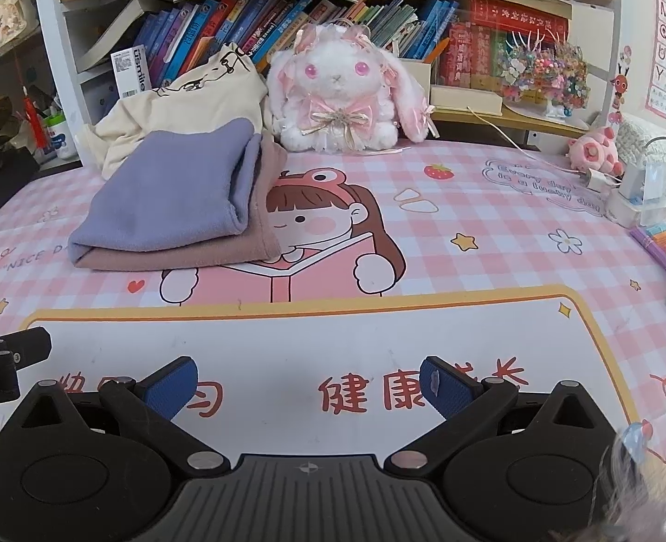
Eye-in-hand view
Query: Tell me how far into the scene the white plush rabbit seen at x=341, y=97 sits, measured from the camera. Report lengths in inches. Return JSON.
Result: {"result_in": 15.3}
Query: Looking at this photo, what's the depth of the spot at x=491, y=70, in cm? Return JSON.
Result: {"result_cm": 46.3}
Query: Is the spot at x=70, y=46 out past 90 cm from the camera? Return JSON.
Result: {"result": false}
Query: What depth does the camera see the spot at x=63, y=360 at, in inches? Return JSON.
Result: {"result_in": 8.0}
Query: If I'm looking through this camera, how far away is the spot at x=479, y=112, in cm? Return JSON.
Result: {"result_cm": 47.7}
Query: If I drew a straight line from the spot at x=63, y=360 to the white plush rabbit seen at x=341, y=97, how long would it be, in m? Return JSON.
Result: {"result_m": 0.403}
